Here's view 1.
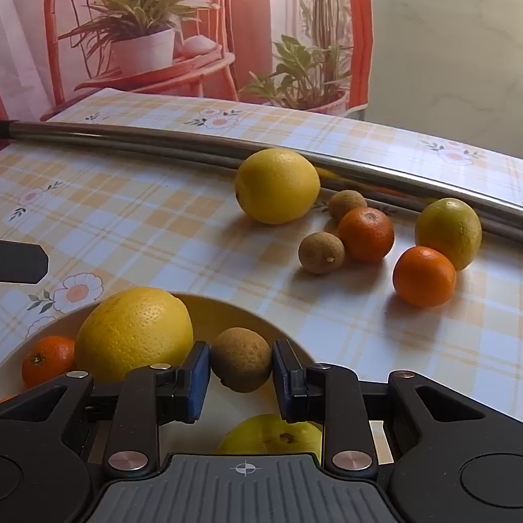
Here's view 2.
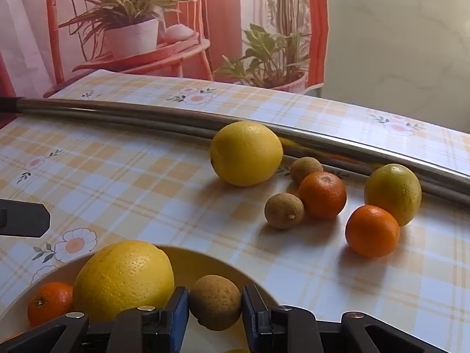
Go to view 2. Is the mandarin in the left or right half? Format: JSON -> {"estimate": "left"}
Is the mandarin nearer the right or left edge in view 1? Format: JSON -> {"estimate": "left"}
